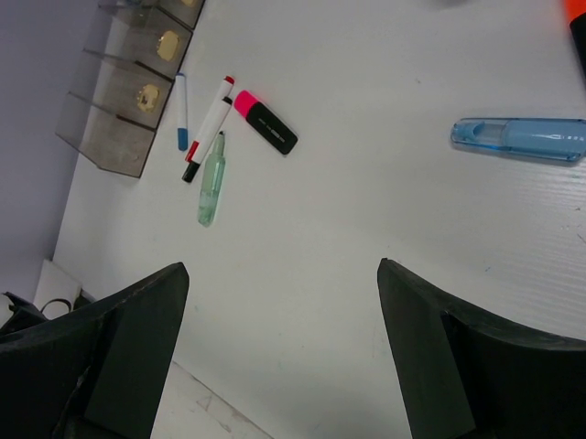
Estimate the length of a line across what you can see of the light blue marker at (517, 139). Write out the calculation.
Real span ≈ 2.7 cm
Edges: (517, 157), (518, 118)
Span in the image = √((518 - 517)² + (157 - 118)²) = 39 px
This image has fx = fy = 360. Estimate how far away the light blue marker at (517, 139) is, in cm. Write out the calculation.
Depth = focal length × real span / span in the image = 360 × 2.7 / 39 = 24.9 cm
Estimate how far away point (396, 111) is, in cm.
31.4
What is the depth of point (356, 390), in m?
0.301
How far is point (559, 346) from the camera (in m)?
0.062
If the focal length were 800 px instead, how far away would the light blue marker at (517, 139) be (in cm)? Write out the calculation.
Depth = focal length × real span / span in the image = 800 × 2.7 / 39 = 55.4 cm
